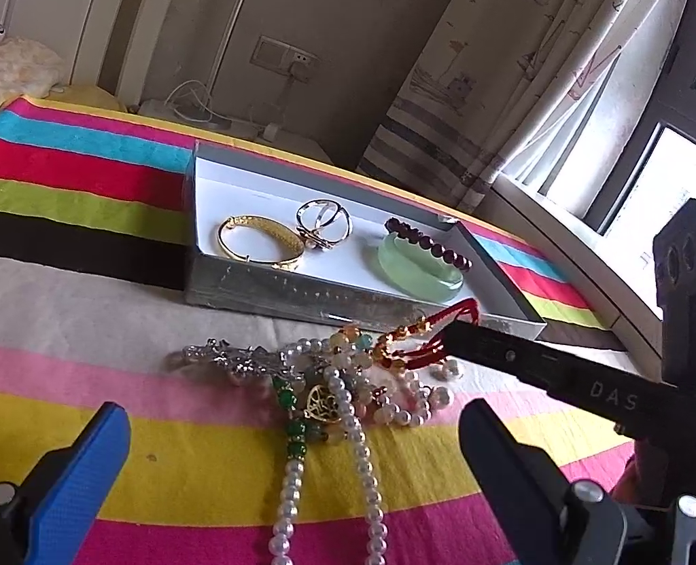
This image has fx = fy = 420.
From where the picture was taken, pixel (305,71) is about 109 centimeters away.
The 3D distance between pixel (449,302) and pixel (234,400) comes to 23 centimeters.
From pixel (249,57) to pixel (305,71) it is 17 centimeters.
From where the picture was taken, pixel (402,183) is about 100 centimeters away.
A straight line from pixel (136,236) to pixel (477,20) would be 96 centimeters long.
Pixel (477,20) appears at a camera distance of 83 centimeters.
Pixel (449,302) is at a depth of 36 centimeters.
